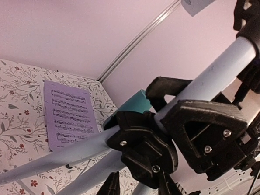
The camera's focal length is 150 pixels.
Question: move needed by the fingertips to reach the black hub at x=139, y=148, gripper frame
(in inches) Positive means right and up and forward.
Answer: [+0.0, +0.8, +0.3]

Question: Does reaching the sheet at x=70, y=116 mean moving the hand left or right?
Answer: left

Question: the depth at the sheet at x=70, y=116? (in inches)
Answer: 18.5

